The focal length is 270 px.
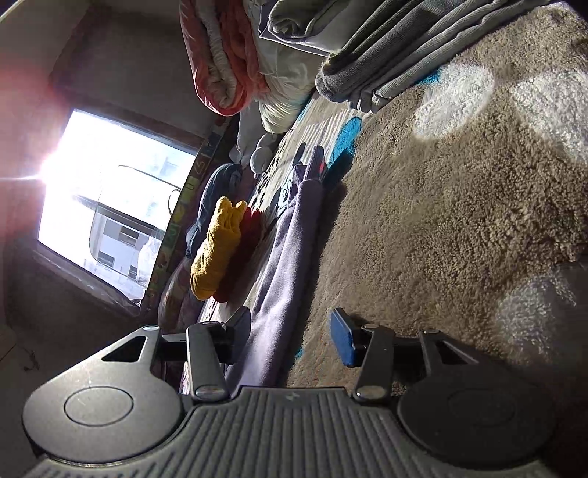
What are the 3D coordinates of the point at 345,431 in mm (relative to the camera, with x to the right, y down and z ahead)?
(11, 36, 45)

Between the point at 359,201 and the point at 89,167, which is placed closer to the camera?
the point at 359,201

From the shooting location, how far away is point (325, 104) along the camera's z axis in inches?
18.86

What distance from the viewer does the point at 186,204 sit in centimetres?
177.2

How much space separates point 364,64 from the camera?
191mm

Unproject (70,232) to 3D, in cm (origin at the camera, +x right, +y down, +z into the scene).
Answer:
(-184.4, -13.0, 175.0)

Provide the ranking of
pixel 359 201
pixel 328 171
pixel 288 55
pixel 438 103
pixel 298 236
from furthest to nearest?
pixel 288 55 → pixel 328 171 → pixel 298 236 → pixel 359 201 → pixel 438 103

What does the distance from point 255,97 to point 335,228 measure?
864mm

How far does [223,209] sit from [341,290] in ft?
1.643

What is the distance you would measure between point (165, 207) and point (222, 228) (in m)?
1.565

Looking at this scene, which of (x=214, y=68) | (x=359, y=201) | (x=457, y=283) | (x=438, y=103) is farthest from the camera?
(x=214, y=68)

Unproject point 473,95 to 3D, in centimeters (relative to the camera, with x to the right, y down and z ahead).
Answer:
(10.0, -8.4, 10.8)

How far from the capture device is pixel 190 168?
1821 millimetres

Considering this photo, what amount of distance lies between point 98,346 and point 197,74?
93.68 inches

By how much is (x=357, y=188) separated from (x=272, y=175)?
0.592m

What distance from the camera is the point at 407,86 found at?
0.591 feet

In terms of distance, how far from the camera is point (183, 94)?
1610 mm

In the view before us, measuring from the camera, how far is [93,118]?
1.579 m

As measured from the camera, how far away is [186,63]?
5.045 ft

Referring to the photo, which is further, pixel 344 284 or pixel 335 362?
pixel 344 284

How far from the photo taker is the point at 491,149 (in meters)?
0.091

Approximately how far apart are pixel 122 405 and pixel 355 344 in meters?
0.077

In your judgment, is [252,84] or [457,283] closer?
[457,283]
